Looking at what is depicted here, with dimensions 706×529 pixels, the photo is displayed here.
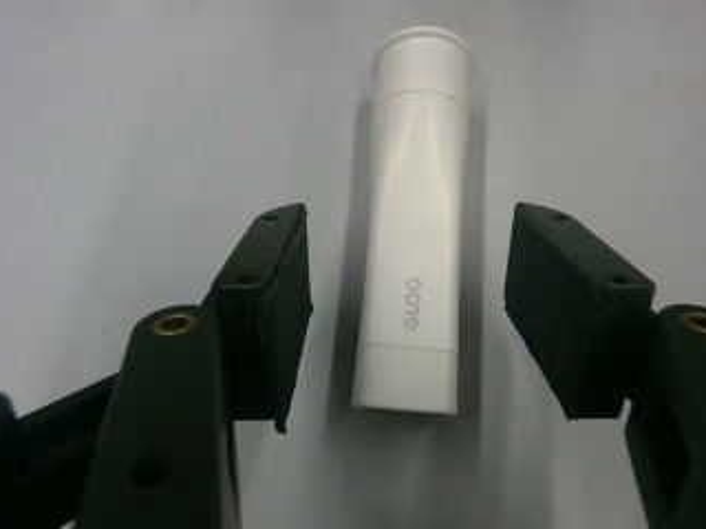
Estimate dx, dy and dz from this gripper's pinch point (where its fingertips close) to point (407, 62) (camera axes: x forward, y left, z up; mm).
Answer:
(3, 2, 51)

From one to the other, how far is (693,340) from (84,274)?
0.13 meters

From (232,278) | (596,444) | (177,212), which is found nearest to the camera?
(232,278)

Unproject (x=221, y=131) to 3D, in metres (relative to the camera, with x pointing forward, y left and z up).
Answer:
(0.138, 0.037, 0.038)

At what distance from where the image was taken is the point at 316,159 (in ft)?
0.44

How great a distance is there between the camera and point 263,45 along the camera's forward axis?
0.15 metres

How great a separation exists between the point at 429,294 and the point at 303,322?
26 mm

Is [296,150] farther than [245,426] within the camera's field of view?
Yes

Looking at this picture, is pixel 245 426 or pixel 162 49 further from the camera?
pixel 162 49

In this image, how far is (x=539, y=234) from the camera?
0.08 metres

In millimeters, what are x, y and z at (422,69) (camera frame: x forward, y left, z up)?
(113, -17, 46)

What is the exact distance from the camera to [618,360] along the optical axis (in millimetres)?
71

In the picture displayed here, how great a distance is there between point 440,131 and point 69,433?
0.09 meters

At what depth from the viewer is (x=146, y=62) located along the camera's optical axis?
0.15 m

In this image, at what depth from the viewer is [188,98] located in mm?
143

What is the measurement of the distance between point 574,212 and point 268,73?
97 mm

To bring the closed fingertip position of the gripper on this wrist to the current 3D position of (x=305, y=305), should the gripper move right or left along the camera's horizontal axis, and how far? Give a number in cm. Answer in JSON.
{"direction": "left", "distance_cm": 2.5}

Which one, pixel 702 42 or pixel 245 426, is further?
pixel 702 42

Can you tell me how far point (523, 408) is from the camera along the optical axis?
0.345ft

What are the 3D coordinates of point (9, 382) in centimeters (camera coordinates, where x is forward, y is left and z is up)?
(11.4, 8.0, -2.7)

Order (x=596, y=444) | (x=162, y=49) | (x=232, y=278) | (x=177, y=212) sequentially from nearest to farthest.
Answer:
(x=232, y=278) → (x=596, y=444) → (x=177, y=212) → (x=162, y=49)

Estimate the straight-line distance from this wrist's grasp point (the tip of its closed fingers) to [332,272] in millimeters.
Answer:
22

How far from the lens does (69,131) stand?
14.1 centimetres

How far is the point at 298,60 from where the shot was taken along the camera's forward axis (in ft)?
0.48

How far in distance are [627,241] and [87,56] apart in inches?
6.55

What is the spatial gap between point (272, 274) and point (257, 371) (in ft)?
0.05

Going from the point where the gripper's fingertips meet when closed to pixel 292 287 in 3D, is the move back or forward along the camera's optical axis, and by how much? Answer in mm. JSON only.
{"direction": "back", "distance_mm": 26}
